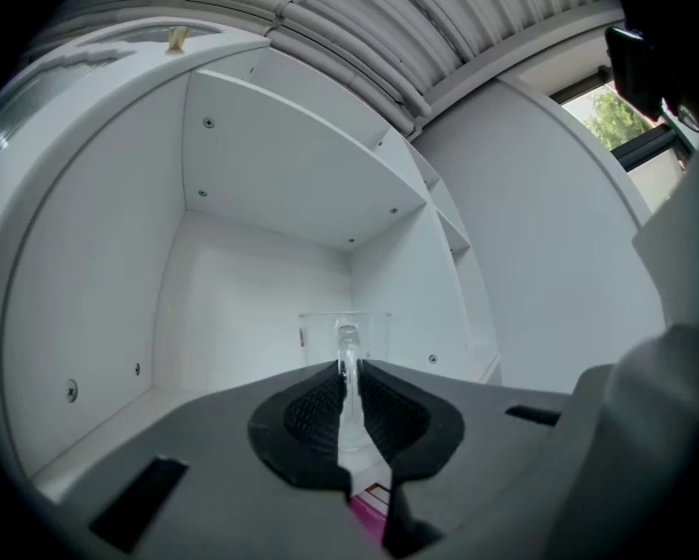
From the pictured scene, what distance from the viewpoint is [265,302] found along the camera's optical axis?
295 millimetres

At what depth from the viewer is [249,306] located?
0.902 ft

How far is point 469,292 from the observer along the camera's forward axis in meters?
0.46

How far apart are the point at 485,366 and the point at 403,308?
244 mm

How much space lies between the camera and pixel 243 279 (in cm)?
28.0

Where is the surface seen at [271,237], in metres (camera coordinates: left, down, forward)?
(0.162, -0.089, 0.333)

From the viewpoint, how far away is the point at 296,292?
33.9 centimetres

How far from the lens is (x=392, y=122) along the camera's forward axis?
2.754ft

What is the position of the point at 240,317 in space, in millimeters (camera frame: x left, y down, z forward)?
(185, 64, 261)

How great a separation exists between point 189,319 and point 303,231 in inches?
10.58

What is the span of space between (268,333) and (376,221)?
300 mm

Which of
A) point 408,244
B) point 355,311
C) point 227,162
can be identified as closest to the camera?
point 227,162

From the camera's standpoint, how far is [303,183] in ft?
0.78

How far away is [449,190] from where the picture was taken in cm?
86.7

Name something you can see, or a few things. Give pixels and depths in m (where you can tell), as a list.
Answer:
- clear cup (346,332)
- white shelf (254,192): 0.239 m

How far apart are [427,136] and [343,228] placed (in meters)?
1.32

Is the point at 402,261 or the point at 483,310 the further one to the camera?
the point at 483,310

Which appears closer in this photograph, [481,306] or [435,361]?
[435,361]
